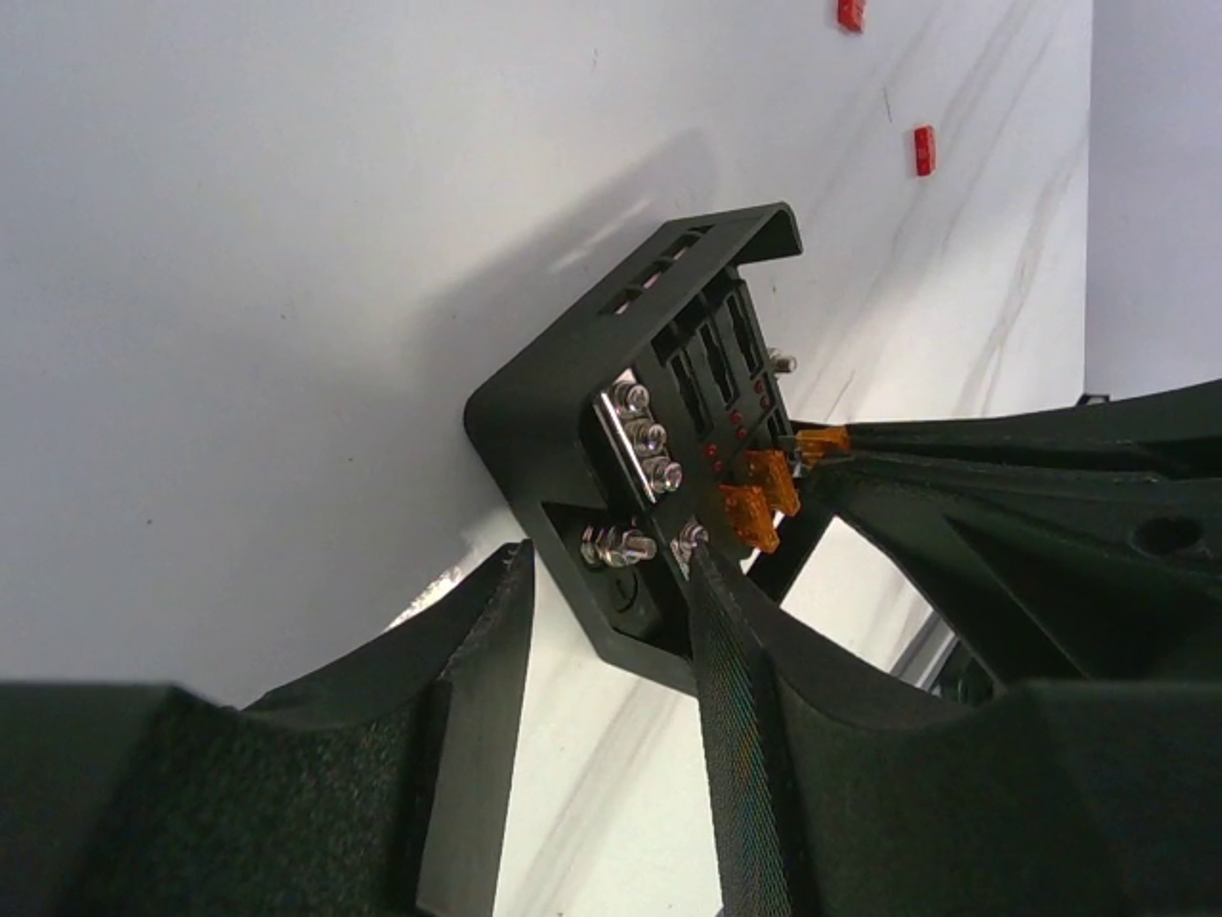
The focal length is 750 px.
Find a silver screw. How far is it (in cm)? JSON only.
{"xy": [615, 549], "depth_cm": 15.8}
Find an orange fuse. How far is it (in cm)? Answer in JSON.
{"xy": [820, 446], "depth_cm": 18.6}
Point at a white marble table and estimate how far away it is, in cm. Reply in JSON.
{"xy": [249, 247], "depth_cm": 11.8}
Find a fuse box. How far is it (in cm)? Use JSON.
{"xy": [573, 392], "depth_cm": 13.4}
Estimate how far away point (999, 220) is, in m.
0.396
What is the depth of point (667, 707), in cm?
21.6
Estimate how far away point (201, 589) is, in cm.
11.8
